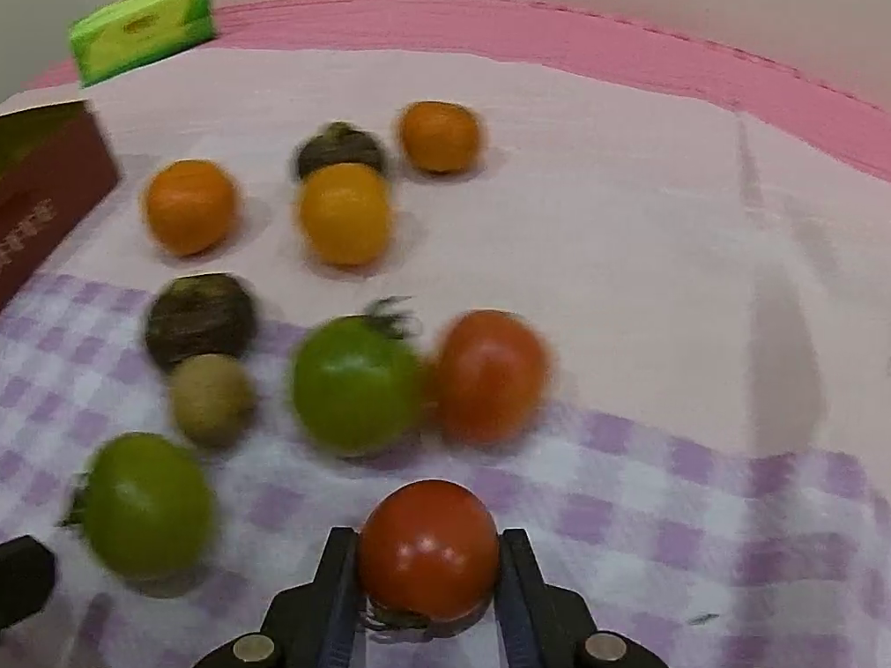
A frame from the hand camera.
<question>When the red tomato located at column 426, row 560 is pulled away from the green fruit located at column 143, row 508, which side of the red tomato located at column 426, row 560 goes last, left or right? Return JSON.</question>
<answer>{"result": "left"}</answer>
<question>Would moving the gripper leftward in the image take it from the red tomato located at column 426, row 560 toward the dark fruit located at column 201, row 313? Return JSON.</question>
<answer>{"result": "yes"}</answer>
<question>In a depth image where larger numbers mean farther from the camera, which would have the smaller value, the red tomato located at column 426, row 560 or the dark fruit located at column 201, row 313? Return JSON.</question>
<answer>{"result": "the red tomato"}</answer>
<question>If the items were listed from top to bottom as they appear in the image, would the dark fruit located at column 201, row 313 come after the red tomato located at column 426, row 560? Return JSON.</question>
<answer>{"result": "no"}</answer>
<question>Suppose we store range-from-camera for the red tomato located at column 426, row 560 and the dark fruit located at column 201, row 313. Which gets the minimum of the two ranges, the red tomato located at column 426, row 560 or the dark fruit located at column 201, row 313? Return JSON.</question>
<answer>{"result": "the red tomato"}</answer>
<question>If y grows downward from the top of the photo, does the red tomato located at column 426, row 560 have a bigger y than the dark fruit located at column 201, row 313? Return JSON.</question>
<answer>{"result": "yes"}</answer>
